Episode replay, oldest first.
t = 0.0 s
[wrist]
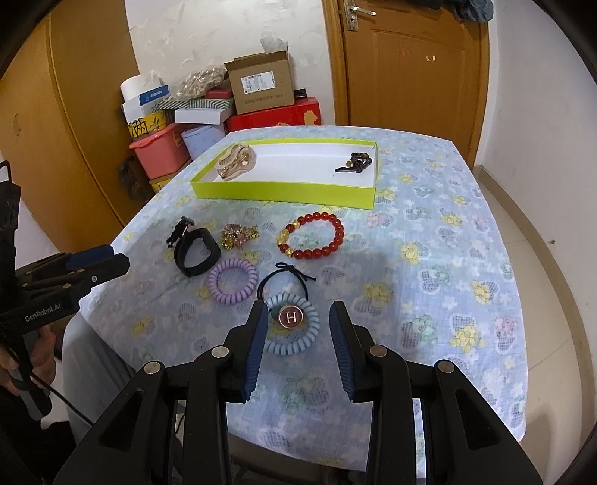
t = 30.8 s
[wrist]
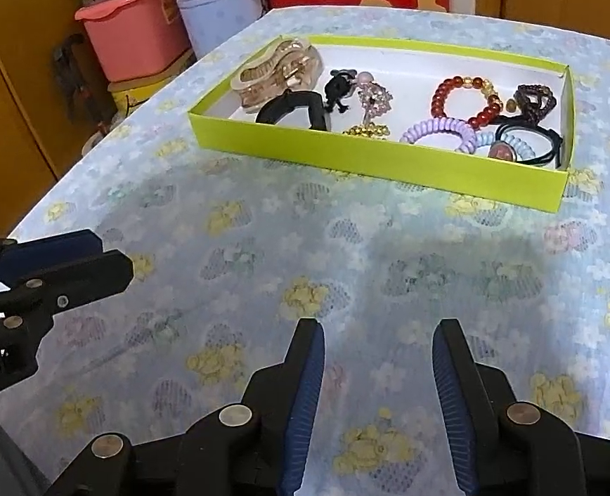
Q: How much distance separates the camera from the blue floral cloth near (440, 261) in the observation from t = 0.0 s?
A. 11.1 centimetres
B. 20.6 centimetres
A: B. 20.6 centimetres
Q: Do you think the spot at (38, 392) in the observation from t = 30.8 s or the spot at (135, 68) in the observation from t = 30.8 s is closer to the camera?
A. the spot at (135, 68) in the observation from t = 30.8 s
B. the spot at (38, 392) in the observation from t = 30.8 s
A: B. the spot at (38, 392) in the observation from t = 30.8 s
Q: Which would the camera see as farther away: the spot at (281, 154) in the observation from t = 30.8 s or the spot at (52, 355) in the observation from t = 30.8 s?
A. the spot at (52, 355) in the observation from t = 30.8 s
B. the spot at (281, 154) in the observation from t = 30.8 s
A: B. the spot at (281, 154) in the observation from t = 30.8 s
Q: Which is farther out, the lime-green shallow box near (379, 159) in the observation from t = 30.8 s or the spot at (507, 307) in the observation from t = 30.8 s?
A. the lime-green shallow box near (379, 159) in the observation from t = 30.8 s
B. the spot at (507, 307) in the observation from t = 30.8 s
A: A. the lime-green shallow box near (379, 159) in the observation from t = 30.8 s
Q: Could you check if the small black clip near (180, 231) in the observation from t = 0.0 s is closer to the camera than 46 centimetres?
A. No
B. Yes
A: B. Yes
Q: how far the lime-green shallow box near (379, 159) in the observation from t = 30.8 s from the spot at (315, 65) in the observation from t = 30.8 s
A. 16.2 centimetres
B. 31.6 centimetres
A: A. 16.2 centimetres
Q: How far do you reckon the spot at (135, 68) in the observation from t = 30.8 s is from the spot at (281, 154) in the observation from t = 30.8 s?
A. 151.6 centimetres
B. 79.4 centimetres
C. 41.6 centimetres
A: B. 79.4 centimetres
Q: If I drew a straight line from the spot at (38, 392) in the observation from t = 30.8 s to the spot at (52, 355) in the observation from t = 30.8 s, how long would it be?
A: 2.6 centimetres
